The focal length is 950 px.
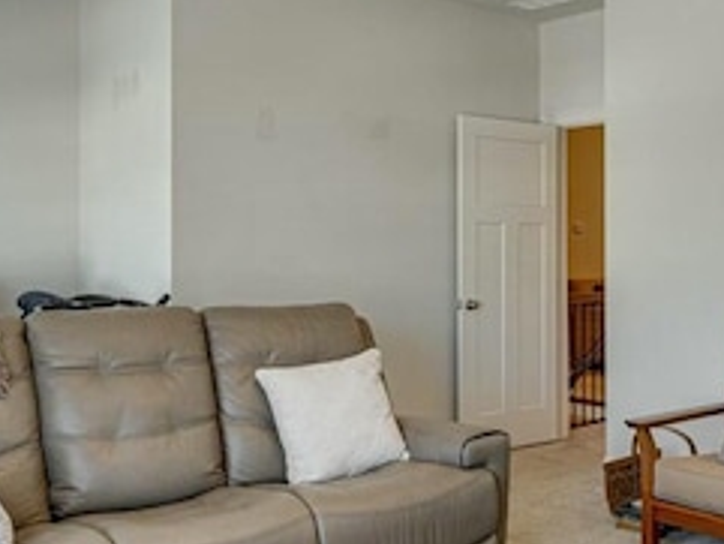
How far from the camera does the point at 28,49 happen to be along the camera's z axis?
563cm

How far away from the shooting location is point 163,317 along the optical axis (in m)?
3.62

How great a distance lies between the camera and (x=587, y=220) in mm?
9130

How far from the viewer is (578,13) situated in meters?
5.90

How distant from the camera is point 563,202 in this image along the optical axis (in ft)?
20.4

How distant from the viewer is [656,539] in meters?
3.67

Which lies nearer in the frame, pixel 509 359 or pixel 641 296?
pixel 641 296

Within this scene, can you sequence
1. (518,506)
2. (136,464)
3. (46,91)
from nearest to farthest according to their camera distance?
1. (136,464)
2. (518,506)
3. (46,91)

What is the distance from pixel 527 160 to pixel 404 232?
1053 mm

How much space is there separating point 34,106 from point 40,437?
2859 mm

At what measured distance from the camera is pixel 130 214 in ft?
17.1

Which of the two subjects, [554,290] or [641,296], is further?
[554,290]

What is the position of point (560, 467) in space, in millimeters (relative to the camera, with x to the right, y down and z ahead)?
(1160, 1137, 5406)

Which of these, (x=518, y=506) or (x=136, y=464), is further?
(x=518, y=506)

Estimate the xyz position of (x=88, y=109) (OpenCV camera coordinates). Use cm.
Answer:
(-144, -90, 570)

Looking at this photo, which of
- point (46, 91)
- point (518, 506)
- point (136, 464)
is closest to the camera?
point (136, 464)

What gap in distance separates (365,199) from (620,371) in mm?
1708

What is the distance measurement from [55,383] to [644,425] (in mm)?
2149

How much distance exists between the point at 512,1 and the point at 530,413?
8.47 ft

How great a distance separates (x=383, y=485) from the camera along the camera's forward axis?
127 inches

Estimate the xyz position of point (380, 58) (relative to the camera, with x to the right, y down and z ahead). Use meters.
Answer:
(0.13, -1.20, 5.46)

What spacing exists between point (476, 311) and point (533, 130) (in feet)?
4.10

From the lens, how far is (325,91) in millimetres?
5281
